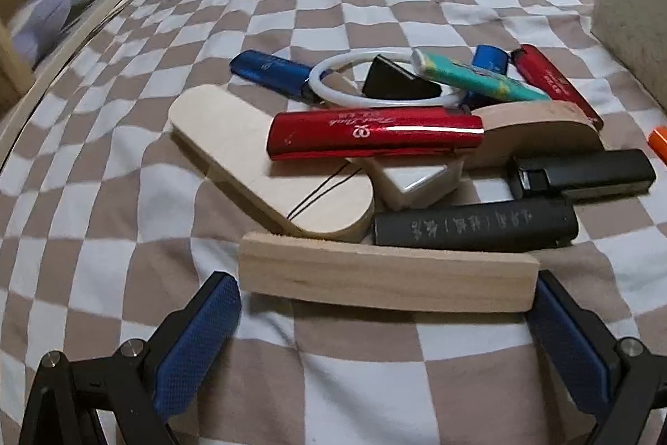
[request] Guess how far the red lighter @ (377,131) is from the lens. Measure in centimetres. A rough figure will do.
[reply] I'd say 12 cm.
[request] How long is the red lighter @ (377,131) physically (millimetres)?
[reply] 81 mm or so.
